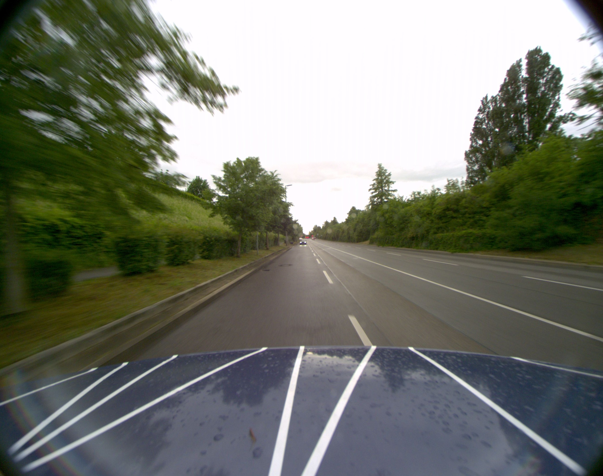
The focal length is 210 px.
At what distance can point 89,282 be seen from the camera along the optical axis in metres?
5.95

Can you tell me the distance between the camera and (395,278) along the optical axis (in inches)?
343

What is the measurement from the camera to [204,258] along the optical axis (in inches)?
408

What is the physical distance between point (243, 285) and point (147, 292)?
3229mm

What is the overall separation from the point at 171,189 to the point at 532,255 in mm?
16741

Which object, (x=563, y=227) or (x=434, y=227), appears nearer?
(x=563, y=227)

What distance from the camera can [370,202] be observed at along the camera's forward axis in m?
41.7

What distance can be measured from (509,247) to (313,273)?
11104 millimetres

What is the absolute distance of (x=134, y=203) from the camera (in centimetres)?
391

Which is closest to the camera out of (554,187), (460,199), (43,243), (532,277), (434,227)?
(43,243)

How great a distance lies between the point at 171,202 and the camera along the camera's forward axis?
4.25 meters

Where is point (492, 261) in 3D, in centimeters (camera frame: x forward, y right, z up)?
(1199, 1076, -118)

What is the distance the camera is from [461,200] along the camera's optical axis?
1742cm

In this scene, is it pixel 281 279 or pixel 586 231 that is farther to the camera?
pixel 586 231

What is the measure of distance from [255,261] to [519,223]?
49.9ft

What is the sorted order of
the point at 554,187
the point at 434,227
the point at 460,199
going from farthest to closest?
the point at 434,227 > the point at 460,199 > the point at 554,187

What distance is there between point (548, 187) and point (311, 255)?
16.0 metres

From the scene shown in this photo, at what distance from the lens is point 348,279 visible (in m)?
8.83

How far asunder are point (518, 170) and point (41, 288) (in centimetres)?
2262

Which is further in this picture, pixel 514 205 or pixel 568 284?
pixel 514 205

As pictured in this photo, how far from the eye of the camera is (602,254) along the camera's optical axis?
9.08m

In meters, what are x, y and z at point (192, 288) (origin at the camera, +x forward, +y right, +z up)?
(6.14, -3.19, -1.38)

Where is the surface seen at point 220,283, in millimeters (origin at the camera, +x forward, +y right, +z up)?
(7162, -2784, -1464)
